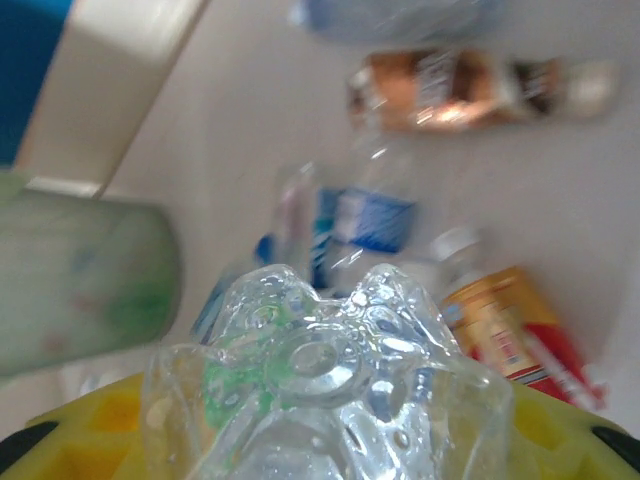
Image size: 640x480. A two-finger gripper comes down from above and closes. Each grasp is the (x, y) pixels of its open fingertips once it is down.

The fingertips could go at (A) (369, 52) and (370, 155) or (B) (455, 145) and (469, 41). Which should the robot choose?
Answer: B

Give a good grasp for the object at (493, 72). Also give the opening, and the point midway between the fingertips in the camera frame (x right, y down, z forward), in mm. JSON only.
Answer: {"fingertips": [[464, 146], [474, 39]], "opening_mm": 74, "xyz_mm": [105, -102, 272]}

